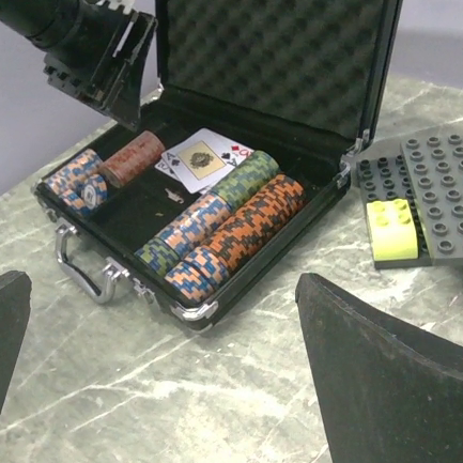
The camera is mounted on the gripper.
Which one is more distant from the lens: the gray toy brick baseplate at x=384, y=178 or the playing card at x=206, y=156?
The playing card
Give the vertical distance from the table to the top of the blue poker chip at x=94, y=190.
Roughly 44 mm
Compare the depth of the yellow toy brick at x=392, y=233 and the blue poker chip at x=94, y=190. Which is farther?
The blue poker chip
